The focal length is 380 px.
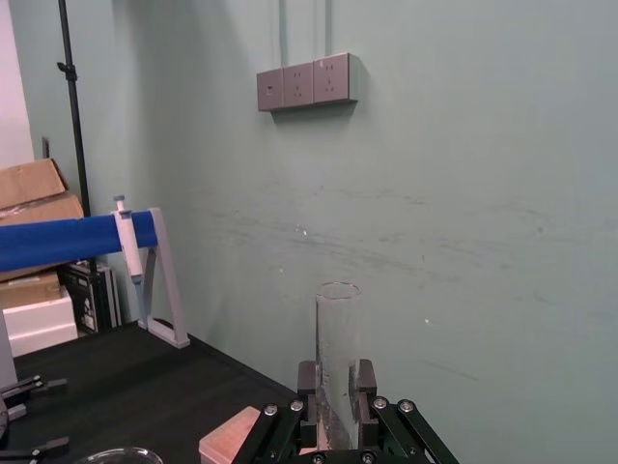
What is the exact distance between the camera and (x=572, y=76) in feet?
1.78

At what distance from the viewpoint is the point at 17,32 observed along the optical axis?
211.4 centimetres

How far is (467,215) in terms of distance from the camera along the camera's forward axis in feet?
2.19

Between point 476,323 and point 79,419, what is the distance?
0.66 meters

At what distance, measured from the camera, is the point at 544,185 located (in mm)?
584

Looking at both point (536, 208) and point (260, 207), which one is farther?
point (260, 207)

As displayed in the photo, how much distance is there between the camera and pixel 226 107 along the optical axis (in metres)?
1.04

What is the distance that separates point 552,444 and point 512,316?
22.2 centimetres

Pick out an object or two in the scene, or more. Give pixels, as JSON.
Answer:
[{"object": "test tube", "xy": [337, 319]}]

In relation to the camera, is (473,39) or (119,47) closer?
(473,39)

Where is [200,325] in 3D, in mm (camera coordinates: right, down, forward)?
(-393, 305, 1328)

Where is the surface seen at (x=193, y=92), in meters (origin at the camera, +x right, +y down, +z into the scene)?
(-0.356, -0.436, 1.131)

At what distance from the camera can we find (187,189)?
4.056ft

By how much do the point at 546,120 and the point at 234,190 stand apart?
0.77m

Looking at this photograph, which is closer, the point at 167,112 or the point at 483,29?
the point at 483,29

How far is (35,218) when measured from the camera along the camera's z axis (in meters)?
1.56

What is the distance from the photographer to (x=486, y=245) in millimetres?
655

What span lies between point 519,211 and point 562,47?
0.24m
